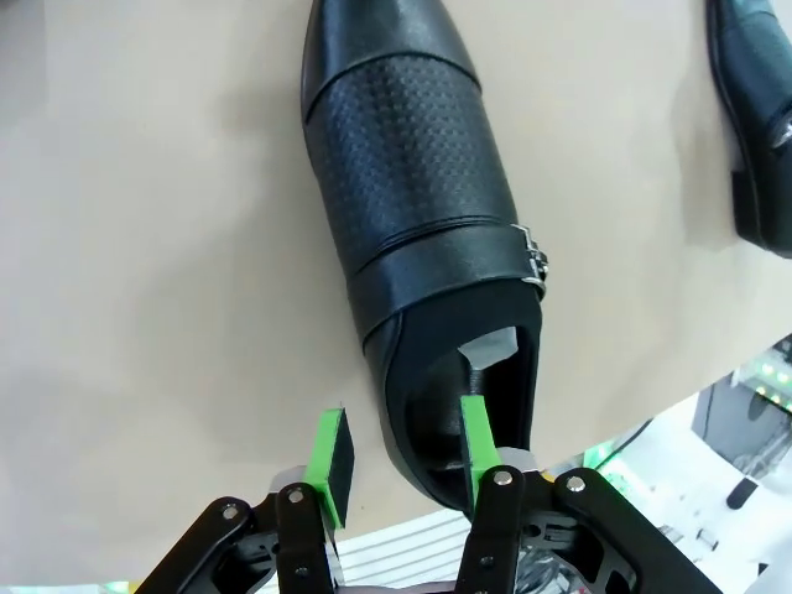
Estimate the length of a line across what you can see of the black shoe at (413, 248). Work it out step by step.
True size ≈ 7.2 cm
Edges: (343, 267), (516, 221)
Size in the image = √((516 − 343)² + (267 − 221)²) = 179 px
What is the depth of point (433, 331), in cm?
15.8
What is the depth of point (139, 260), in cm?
19.6
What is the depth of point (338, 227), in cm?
18.1
